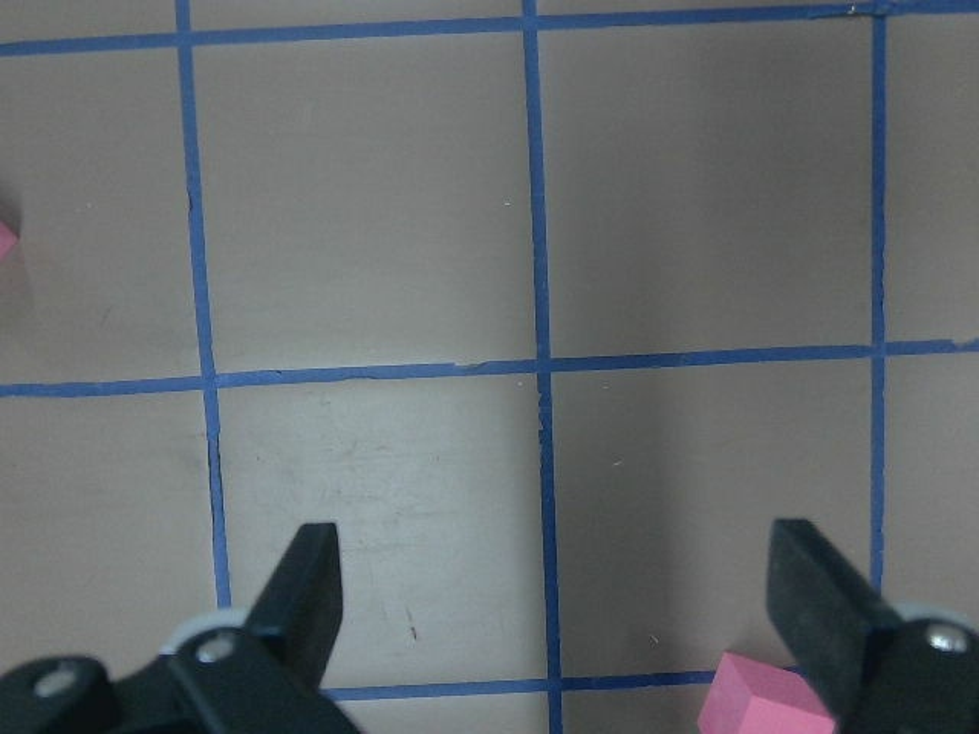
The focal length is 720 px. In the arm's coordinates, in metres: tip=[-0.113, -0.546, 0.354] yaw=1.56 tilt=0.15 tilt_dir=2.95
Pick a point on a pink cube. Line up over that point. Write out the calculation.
Pink cube: pixel (756, 696)
Spot straight below the gripper: (516, 392)
Gap right in the picture: about 0.153 m
Gap up in the picture: about -0.196 m
Picture right, in the arm's axes = (cos(yaw), sin(yaw)) = (cos(1.56), sin(1.56)) = (0.011, 1.000)
Picture up, in the arm's axes = (-sin(yaw), cos(yaw)) = (-1.000, 0.011)
Move = gap right * picture right + gap up * picture up = 0.153 * (0.011, 1.000) + (-0.196) * (-1.000, 0.011) = (0.198, 0.151) m
Target = tip + move = (-0.113, -0.546) + (0.198, 0.151) = (0.085, -0.395) m
Distance to move = sqrt(0.198^2 + 0.151^2) = 0.249 m
Lined up before moving (within 0.02 m)? 0.249 >= 0.02, so no
